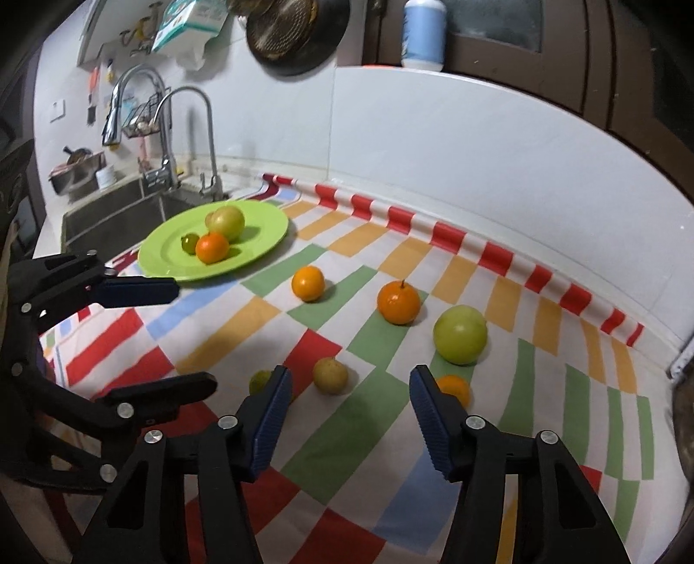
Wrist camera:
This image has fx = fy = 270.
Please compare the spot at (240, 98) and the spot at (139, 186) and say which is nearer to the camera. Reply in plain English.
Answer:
The spot at (240, 98) is the nearer one.
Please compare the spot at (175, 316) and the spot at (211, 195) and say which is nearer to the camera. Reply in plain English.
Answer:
The spot at (175, 316) is the nearer one.
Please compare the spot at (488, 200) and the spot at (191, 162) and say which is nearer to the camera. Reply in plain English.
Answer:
The spot at (488, 200) is the nearer one.
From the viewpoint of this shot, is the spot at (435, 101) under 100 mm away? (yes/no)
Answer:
No.
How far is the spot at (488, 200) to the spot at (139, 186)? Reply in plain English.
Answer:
About 1045 mm apart.
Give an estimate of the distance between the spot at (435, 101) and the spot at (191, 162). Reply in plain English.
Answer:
Close to 699 mm.
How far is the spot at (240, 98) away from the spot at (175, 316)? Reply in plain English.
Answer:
I'd say 488 mm.
